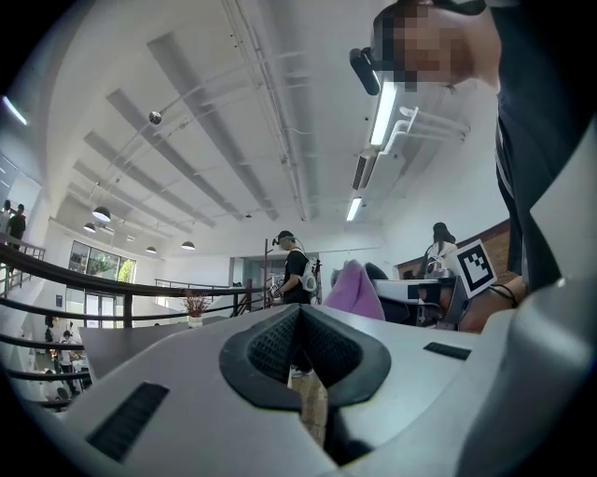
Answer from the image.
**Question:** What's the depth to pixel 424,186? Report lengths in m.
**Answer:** 2.53

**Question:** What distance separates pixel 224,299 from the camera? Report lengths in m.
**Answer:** 3.40

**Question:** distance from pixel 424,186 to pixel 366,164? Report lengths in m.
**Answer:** 1.88

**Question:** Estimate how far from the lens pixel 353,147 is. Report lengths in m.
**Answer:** 2.44

